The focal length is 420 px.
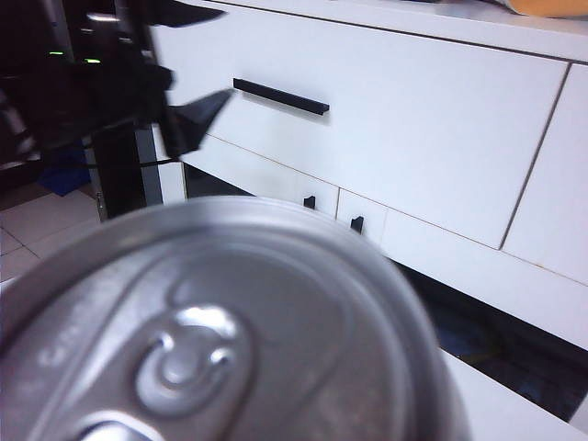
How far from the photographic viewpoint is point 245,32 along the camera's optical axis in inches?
21.04

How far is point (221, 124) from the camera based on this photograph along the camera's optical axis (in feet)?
2.085

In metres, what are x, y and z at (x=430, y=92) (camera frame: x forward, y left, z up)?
(0.416, -0.130, 0.126)

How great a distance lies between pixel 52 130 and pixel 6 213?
2.220m

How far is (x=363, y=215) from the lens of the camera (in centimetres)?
53.3

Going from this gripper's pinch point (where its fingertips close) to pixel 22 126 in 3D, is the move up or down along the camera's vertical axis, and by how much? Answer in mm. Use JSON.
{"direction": "up", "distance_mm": 103}

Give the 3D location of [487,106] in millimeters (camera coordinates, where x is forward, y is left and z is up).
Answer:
(388, -174, 105)

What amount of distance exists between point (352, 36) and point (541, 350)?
395mm

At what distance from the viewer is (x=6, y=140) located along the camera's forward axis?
290 millimetres

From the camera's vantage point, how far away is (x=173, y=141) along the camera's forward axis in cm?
41.2

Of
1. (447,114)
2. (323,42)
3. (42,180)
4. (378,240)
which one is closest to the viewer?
(447,114)

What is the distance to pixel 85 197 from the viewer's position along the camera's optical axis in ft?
7.507

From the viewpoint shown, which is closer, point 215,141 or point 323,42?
point 323,42

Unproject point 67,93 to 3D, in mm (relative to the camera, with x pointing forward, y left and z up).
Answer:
(312, 172, 94)

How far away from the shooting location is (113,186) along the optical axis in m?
2.017

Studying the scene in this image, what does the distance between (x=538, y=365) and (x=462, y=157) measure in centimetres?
24.9

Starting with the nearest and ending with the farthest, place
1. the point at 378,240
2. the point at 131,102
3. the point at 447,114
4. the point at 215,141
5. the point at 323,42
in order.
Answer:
1. the point at 131,102
2. the point at 447,114
3. the point at 323,42
4. the point at 378,240
5. the point at 215,141

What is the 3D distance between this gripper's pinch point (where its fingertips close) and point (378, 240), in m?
0.452

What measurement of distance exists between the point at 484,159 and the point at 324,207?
0.724 feet

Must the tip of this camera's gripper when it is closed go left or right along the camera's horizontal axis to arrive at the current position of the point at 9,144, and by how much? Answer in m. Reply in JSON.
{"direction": "left", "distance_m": 0.193}

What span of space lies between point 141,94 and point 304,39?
0.700ft

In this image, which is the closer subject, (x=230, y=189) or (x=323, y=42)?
(x=323, y=42)

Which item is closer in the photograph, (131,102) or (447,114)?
(131,102)

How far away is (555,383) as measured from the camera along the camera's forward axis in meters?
0.461

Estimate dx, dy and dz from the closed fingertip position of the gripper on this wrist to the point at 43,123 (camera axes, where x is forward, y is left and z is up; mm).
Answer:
(210, 177, 107)

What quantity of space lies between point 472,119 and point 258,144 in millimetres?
302

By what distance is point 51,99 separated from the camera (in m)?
0.305
